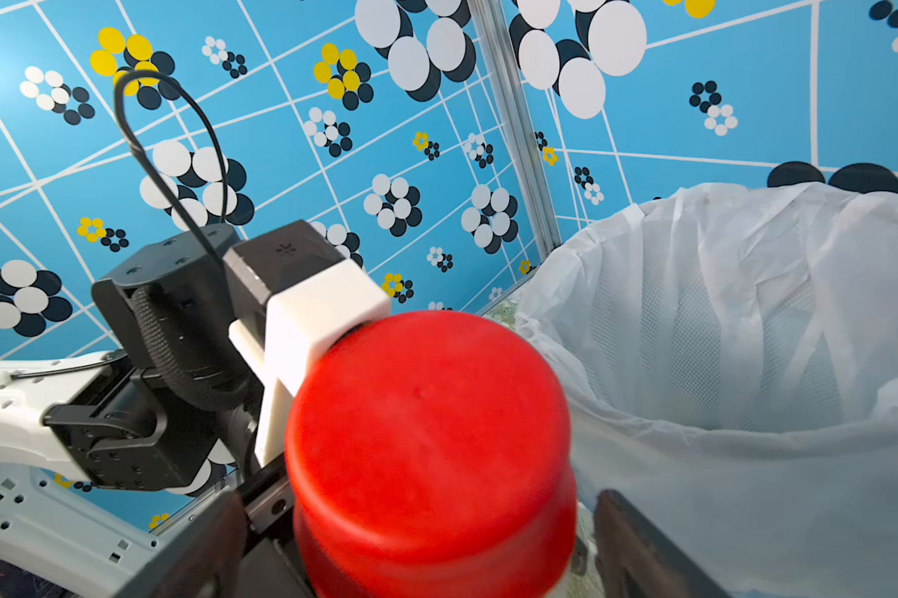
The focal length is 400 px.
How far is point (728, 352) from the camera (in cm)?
36.7
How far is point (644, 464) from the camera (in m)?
0.206
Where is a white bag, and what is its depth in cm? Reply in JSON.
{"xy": [741, 324], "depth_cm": 34.7}
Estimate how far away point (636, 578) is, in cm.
7.5
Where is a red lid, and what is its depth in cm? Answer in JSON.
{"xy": [479, 491], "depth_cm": 7.5}
